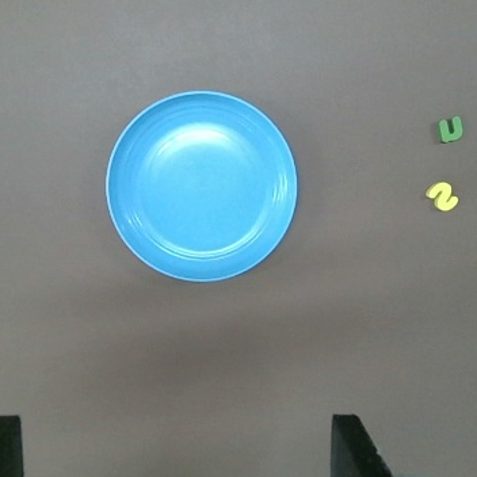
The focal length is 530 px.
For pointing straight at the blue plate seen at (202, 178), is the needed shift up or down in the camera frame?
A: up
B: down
A: up

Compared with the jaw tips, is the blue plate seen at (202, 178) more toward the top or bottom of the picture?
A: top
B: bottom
A: top

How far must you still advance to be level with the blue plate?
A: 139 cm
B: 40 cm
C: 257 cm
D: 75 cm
B: 40 cm

